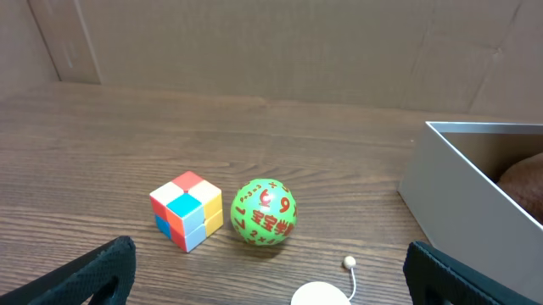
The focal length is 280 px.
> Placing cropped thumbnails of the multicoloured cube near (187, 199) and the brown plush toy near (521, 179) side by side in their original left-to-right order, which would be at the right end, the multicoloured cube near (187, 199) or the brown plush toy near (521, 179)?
the brown plush toy
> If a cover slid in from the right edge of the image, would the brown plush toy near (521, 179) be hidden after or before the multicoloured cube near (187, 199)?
before
